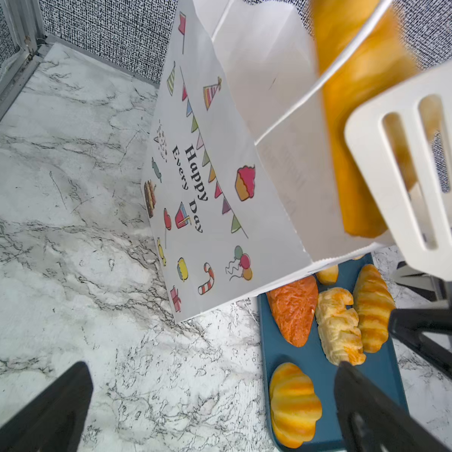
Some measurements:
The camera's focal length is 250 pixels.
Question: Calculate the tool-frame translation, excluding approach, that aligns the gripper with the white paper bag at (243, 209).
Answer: right by 2.3 cm / up by 2.6 cm

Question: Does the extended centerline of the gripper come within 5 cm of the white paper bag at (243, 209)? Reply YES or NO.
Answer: YES

